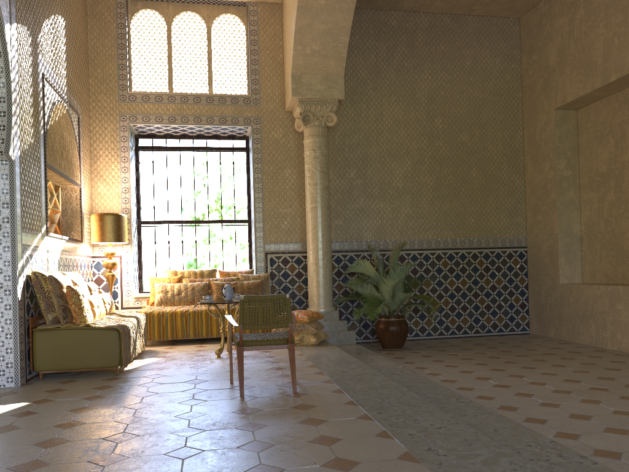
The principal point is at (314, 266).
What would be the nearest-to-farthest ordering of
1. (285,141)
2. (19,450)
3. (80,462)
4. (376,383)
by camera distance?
(80,462)
(19,450)
(376,383)
(285,141)

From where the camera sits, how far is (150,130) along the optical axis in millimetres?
13163

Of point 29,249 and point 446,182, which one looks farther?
point 446,182

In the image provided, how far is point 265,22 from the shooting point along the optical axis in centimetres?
1314

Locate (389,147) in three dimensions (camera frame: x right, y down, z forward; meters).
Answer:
(1.88, -3.00, 13.68)

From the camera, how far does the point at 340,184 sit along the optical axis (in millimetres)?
13443

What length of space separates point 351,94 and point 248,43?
9.20 feet

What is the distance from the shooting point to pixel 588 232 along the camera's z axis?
42.4 feet

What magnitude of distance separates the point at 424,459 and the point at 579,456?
1.53 metres

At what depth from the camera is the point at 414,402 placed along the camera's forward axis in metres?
6.03

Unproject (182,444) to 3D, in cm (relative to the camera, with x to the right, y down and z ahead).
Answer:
(-116, 156, 477)

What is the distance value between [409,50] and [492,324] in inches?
289

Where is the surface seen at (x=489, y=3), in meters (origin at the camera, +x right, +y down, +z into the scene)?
(4.35, -6.53, 13.55)

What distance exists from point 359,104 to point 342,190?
2203 millimetres

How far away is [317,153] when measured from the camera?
12.4 m

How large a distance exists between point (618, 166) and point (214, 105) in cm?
922

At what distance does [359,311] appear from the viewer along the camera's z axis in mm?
12012

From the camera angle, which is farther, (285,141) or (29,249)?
(285,141)

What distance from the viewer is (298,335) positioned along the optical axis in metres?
10.8

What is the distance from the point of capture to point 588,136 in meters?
12.8

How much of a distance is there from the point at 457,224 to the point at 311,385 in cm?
832

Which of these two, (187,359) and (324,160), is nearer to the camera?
(187,359)

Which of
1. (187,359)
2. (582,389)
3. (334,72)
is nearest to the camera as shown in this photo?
(582,389)
